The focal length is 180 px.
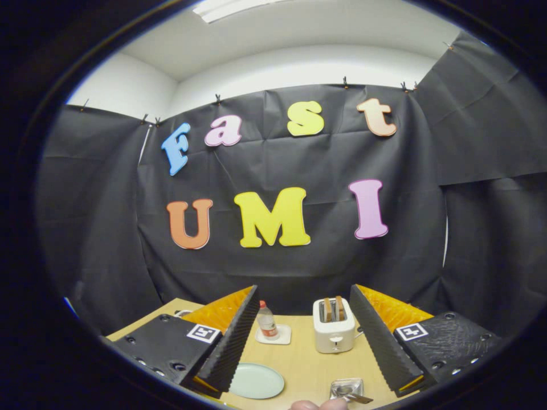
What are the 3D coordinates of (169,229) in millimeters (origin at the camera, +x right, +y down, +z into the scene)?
(-655, 167, 996)

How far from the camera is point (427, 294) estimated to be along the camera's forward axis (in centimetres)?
58.4

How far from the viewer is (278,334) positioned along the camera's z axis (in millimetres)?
530

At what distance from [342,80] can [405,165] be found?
0.808 m

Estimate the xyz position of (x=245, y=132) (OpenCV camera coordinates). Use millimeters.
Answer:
(-174, -471, 976)

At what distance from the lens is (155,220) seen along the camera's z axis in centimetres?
102.8

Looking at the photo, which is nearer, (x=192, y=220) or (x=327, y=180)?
(x=327, y=180)

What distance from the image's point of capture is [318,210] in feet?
2.728

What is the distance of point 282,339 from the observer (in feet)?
1.686

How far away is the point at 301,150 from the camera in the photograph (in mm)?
883

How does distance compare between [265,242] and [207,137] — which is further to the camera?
[207,137]

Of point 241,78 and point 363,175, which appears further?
point 241,78

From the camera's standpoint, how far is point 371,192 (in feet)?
2.490

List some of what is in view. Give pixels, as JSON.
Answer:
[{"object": "wire cutlery holder", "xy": [347, 389]}, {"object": "pale plate", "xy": [256, 381]}, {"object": "light wooden table", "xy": [306, 356]}]

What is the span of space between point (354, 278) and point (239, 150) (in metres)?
0.964

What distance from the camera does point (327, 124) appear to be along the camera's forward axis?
2.875ft

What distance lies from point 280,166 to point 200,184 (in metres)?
0.467

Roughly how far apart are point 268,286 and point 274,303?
0.113 meters
